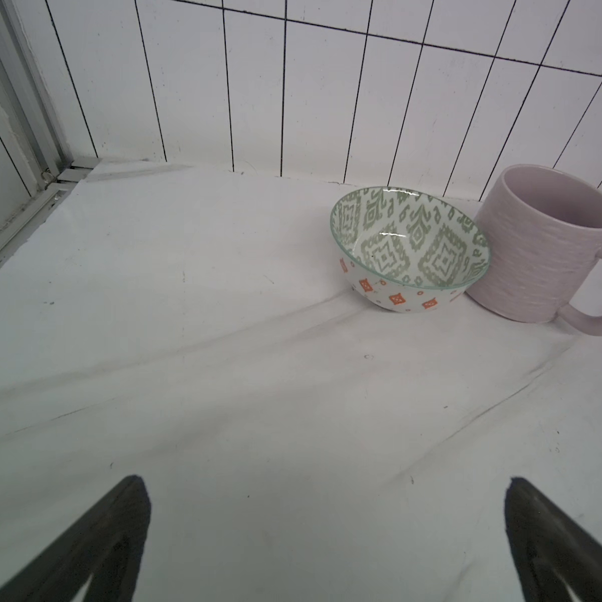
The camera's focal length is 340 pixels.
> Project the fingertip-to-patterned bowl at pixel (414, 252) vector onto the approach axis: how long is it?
roughly 7.9 inches
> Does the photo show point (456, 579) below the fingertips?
yes
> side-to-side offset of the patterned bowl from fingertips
right 2.7 inches
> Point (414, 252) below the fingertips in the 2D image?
no
